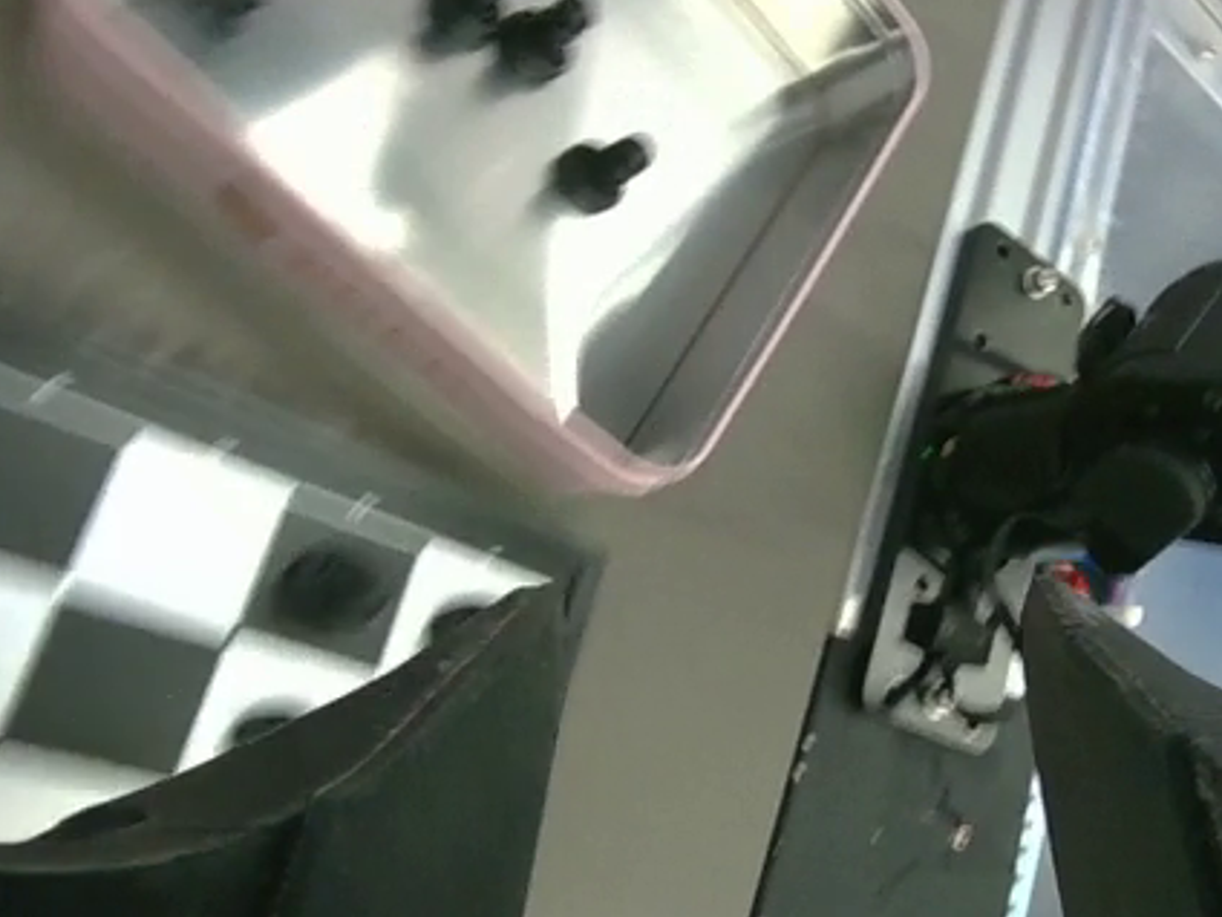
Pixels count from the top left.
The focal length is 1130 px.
point-to-point distance the board located at (116, 569)–the tiny black pawn located at (327, 589): 4.4 cm
the tiny black pawn located at (327, 589)_width: 2.5 cm
the board located at (116, 569) distance to camera: 24.1 cm
the tiny black pawn located at (327, 589) camera distance: 26.5 cm
